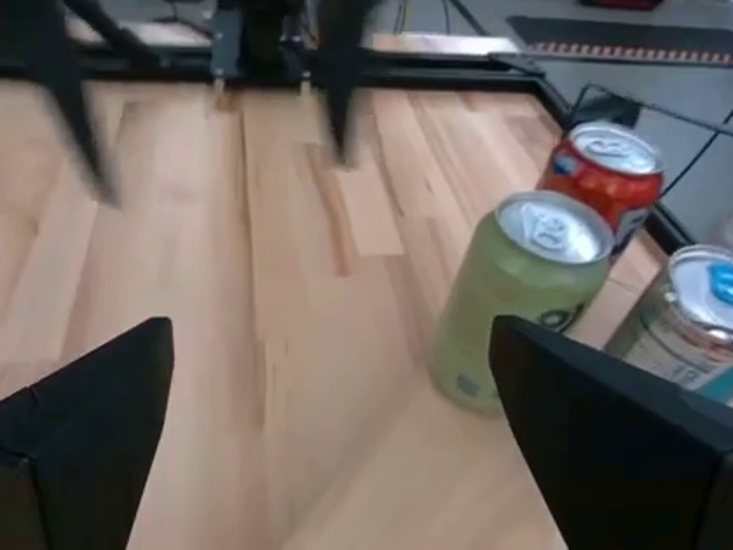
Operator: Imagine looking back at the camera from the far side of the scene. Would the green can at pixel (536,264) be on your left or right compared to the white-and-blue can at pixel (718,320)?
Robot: right
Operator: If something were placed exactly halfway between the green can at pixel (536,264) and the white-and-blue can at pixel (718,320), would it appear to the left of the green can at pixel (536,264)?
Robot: no
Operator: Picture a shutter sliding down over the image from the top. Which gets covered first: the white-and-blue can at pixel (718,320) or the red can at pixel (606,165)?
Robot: the red can
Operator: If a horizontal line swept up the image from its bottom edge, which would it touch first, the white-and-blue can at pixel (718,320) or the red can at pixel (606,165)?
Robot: the white-and-blue can
